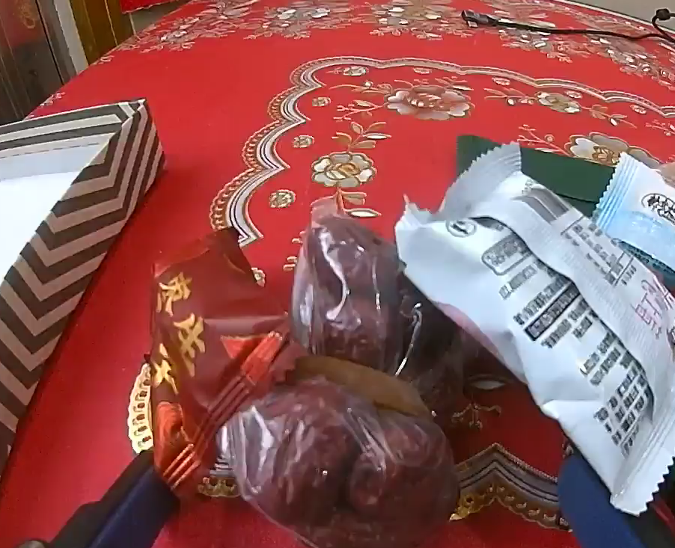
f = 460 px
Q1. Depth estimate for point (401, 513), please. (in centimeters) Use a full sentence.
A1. The distance from the camera to point (401, 513) is 7.5 centimeters.

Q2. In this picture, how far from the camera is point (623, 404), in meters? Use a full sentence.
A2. Measured from the camera, point (623, 404) is 0.073 meters away.

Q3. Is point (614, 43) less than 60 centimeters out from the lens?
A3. yes

